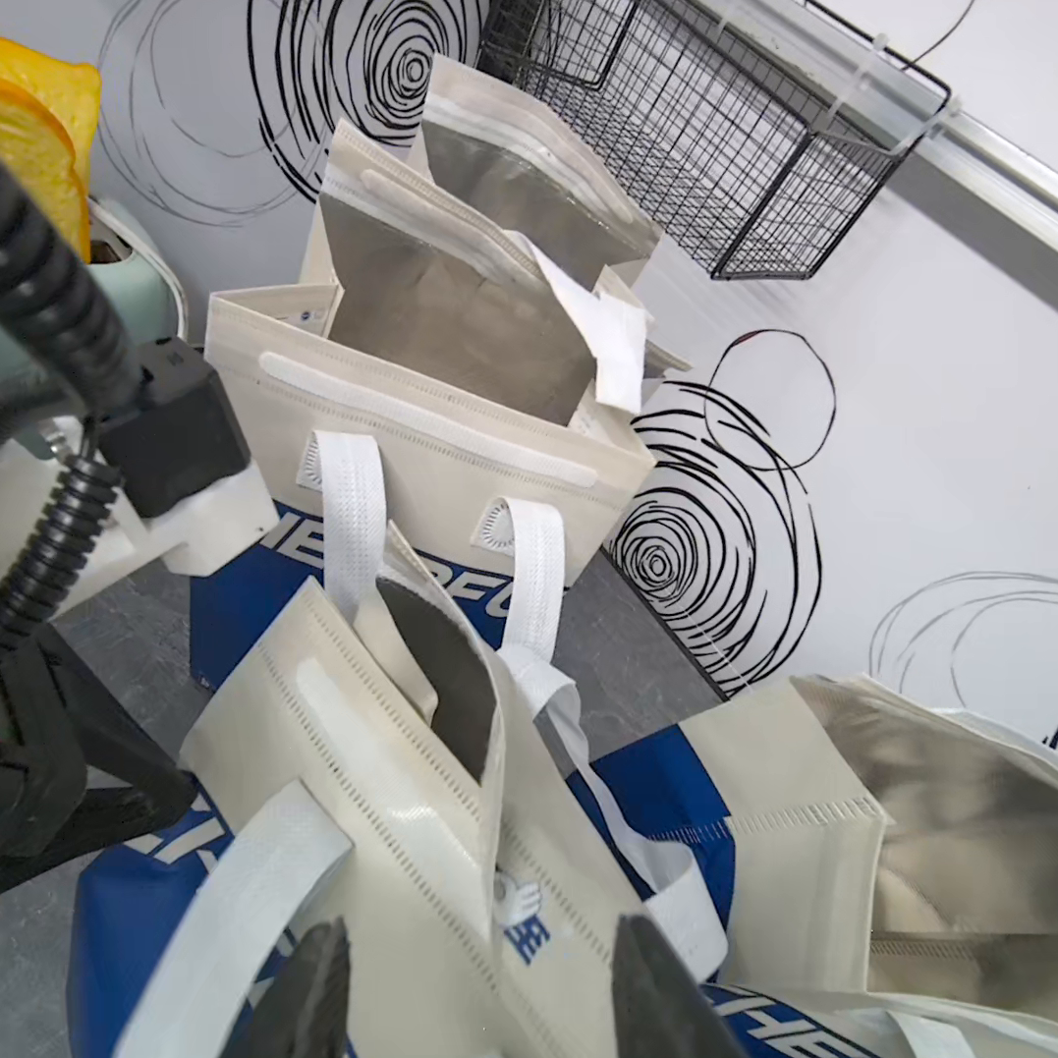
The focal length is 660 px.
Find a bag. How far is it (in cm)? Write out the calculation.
Pixel: (497, 147)
Endpoints: (426, 99), (651, 254)
Apparent size = √((651 - 426)² + (254 - 99)²) = 273 px
Actual size ≈ 17.4 cm
Depth = focal length · actual size / apparent size = 660 · 17.4 / 273 = 42.1 cm
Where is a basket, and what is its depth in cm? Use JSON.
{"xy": [747, 160], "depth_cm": 52.4}
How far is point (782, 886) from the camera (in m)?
0.271
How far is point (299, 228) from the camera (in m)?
0.687
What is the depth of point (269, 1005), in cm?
7.5
